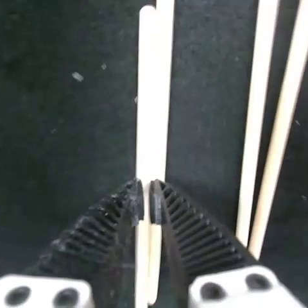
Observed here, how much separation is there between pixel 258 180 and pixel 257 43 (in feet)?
0.20

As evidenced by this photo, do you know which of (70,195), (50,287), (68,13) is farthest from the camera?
(70,195)

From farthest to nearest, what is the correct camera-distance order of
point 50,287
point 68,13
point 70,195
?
point 70,195 > point 68,13 > point 50,287

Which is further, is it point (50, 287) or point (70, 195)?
point (70, 195)

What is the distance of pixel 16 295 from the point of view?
7.5 cm

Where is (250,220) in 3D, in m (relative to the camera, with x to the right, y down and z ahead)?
(0.049, 0.034, 0.145)

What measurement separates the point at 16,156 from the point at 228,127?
3.63 inches

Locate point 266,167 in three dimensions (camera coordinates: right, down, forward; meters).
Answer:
(0.052, 0.006, 0.132)

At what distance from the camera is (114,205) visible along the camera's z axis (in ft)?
0.36

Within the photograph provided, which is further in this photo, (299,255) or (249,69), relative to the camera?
(299,255)

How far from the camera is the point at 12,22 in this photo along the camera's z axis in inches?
4.26

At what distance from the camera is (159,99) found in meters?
0.12

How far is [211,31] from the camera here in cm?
11.0

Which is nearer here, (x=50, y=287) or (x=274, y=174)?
(x=50, y=287)

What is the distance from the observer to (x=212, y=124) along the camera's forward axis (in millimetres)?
124

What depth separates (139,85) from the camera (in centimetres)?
11.8

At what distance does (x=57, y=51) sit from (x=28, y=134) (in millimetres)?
37

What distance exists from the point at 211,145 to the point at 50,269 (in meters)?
0.08

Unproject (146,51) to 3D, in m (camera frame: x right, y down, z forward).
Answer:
(-0.003, -0.040, 0.113)

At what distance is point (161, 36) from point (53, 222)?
0.10 metres

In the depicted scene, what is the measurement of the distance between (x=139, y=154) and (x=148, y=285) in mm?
70

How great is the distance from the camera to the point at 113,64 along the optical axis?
114 mm

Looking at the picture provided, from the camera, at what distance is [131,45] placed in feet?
0.37
